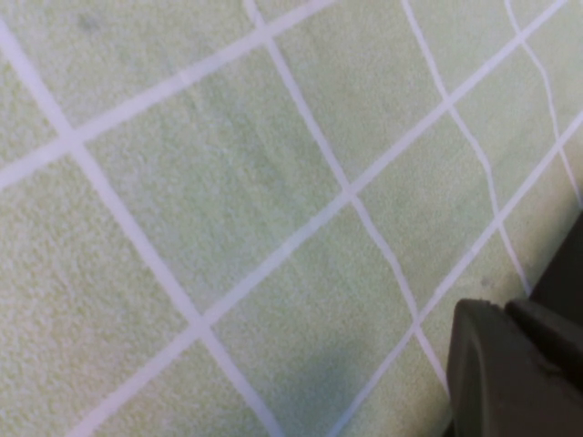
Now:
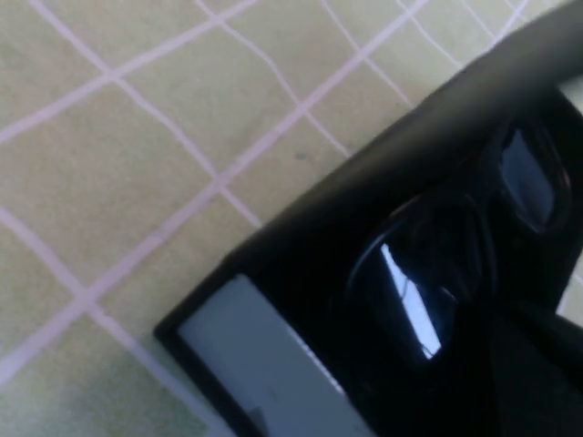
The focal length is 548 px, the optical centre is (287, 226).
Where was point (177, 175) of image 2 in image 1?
[387, 320]
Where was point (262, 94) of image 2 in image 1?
[472, 207]
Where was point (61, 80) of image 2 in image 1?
[308, 201]
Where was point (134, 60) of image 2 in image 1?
[373, 168]
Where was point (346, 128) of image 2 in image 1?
[530, 246]
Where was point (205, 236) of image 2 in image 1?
[397, 391]
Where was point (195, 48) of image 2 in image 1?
[427, 148]
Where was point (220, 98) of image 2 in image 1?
[437, 216]
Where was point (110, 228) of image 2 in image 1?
[327, 391]
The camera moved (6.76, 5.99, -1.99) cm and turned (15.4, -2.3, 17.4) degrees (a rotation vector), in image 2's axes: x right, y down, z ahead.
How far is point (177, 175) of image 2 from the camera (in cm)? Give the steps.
In image 1: (387, 320)
Lens distortion: small
Without the rotation = (387, 320) rotated by (-15.4, 2.3, -17.4) degrees = (468, 440)
Disparity in x = 468 − 177 = 291 px
Pixels from centre = 468 − 287 = 181 px
Depth = (focal length × move right − pixels from centre × move ahead) / disparity = (548 × 6.76 − 181 × (-1.99)) / 291 = (3704.48 − (-360.19)) / 291 = 4064.67 / 291 = 14.0 cm
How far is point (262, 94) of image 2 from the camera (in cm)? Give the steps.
In image 1: (472, 207)
Lens distortion: small
Without the rotation = (472, 207) rotated by (-15.4, 2.3, -17.4) degrees = (507, 295)
Disparity in x = 507 − 262 = 245 px
Pixels from centre = 507 − 287 = 220 px
Depth = (focal length × move right − pixels from centre × move ahead) / disparity = (548 × 6.76 − 220 × (-1.99)) / 245 = (3704.48 − (-437.8)) / 245 = 4142.28 / 245 = 16.9 cm
